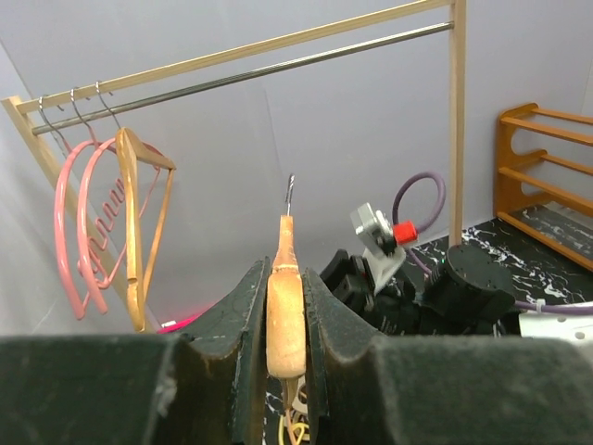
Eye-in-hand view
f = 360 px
### Estimate the camera's range to the spot at pixel <170, 404>. (Unit: cm) Round it.
About 4 cm.

### The spot at pixel <564, 25> is how far from the camera? (Unit: cm) Round it.
About 84 cm.

### Measure how far the spot at pixel <437, 163> and the spot at pixel <107, 399> are from each other. (Unit: cm) Round it.
About 98 cm.

### How far is the spot at pixel <437, 163> from where the picture was taken? (Unit: cm) Round it.
About 92 cm.

### I want to know how far the spot at pixel <155, 196> is from the camera. (Unit: cm) Round it.
About 80 cm.

### Which object lies further away from the lens, the spot at pixel <93, 194> or the spot at pixel <107, 399>?
The spot at pixel <93, 194>.

### What distance separates the spot at pixel <193, 158> from the camera? (Unit: cm) Round it.
About 78 cm.

